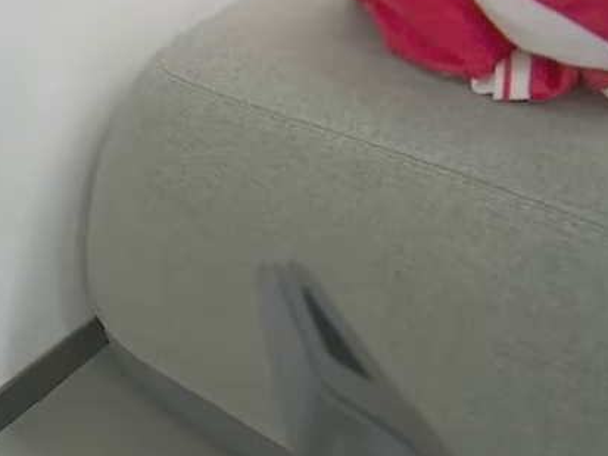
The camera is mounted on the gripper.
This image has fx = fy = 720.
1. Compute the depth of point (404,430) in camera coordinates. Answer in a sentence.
Point (404,430) sits about 85 mm away.
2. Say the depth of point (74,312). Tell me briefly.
About 621 mm.
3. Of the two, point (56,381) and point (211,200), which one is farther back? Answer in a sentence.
It's point (56,381).
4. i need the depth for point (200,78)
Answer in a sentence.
It's roughly 450 mm from the lens.
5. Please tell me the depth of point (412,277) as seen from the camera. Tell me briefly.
Around 406 mm.
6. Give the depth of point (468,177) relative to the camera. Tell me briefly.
Close to 392 mm.
